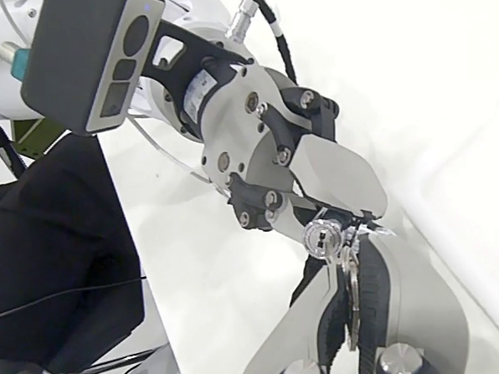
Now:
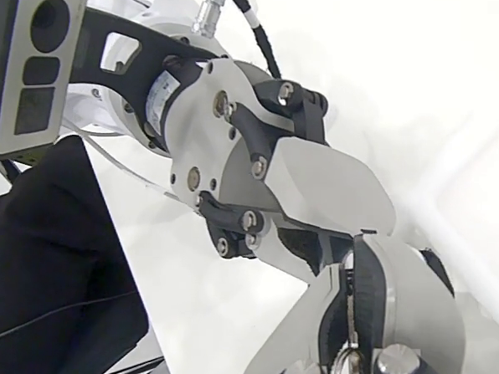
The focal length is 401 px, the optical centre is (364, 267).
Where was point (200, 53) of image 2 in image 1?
[232, 57]
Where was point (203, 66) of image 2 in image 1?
[237, 69]
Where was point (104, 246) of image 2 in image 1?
[108, 233]
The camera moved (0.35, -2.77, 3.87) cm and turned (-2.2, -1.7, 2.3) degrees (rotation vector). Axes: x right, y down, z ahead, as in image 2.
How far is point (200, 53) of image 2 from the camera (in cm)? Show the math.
Same point in image 1: (232, 57)
Lens distortion: small
Without the rotation = (232, 57) rotated by (2.2, 1.7, -2.3) degrees = (234, 44)
Parallax in x = 234 - 200 = 34 px
Pixels from centre = 234 - 364 = -130 px
Depth = (focal length × move right - pixels from centre × move ahead) / parallax = (401 × 0.35 - (-130) × 3.87) / 34 = (140.35 - (-503.1)) / 34 = 643.45 / 34 = 18.9 cm
